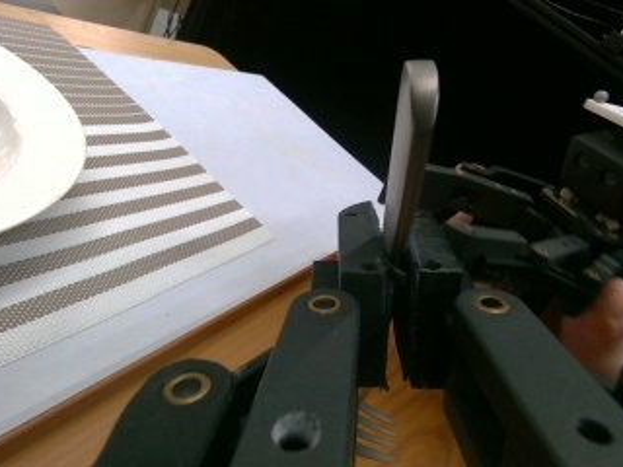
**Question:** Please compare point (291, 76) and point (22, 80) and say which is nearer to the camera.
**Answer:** Point (22, 80)

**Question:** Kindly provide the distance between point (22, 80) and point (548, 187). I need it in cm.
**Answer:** 32.5 cm

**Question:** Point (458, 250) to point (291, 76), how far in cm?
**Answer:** 126.6 cm

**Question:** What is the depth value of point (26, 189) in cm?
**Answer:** 21.1 cm

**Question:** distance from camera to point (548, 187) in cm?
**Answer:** 23.9 cm

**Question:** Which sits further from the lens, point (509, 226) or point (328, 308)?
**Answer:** Point (509, 226)

